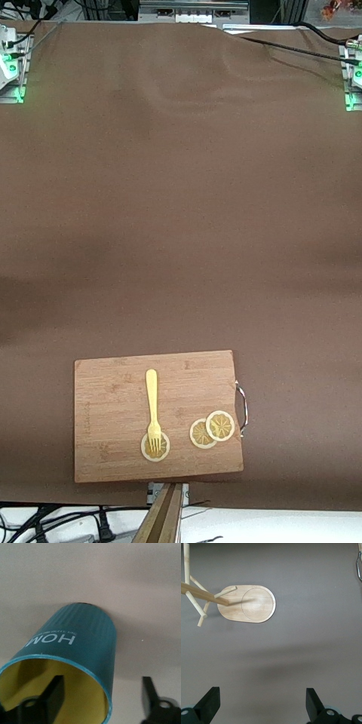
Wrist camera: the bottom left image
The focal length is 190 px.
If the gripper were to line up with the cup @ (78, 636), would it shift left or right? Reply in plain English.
Compared with the jaws, the cup @ (78, 636) is off to the left.
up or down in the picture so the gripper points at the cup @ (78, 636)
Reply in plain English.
The gripper, to aim squarely at the cup @ (78, 636), must move in the image up.
